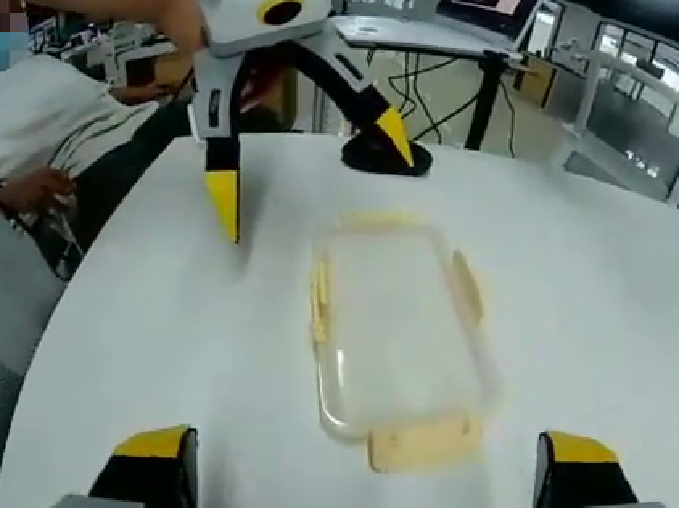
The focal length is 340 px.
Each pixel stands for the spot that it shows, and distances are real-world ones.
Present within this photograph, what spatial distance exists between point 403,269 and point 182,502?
221 mm

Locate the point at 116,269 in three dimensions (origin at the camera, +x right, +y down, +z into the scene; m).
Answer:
(-0.188, 0.011, 0.241)

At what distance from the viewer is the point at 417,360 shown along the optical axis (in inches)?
7.85

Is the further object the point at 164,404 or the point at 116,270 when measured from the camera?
the point at 116,270

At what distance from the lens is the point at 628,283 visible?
264mm

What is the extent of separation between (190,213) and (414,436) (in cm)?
26.6

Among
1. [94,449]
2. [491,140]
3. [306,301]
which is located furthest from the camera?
[491,140]

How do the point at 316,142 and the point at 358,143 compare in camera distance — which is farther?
the point at 316,142

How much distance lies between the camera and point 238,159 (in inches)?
8.11

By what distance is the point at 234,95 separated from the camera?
7.85 inches

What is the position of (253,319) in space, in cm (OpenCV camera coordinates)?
(-5.7, 4.3, 21.8)

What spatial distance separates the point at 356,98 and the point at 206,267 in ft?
0.548

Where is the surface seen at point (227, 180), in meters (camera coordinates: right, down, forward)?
(-0.070, -0.046, 0.202)

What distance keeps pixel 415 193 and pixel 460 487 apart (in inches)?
10.86

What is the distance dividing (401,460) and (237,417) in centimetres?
9.2

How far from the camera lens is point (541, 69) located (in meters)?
3.147

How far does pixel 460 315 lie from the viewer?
228 millimetres

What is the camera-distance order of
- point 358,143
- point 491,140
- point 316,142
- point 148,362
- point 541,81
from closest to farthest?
point 148,362 < point 358,143 < point 316,142 < point 491,140 < point 541,81

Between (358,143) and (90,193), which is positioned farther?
(90,193)

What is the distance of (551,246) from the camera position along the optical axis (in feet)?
0.975

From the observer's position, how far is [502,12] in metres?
0.381

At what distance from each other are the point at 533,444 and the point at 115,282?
32.1 cm

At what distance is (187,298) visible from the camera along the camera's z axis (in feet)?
0.743
